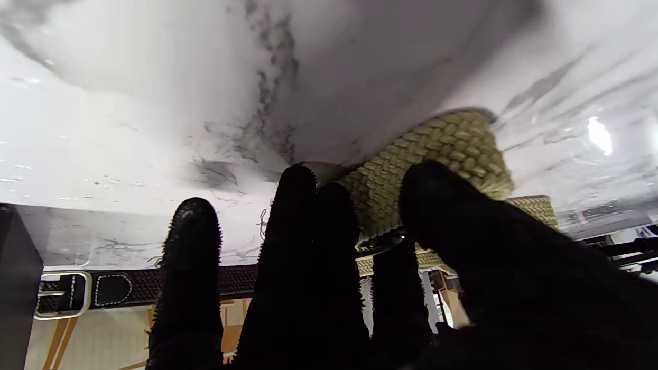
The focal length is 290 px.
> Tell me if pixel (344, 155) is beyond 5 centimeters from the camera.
Yes.
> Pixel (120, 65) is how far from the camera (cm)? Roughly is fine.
About 7 centimeters.
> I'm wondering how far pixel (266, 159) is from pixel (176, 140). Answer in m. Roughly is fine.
About 0.03 meters.
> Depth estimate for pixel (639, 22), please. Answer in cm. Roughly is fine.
About 8 centimeters.
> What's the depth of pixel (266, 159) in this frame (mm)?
About 122 millimeters.
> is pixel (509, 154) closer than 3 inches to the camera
No.
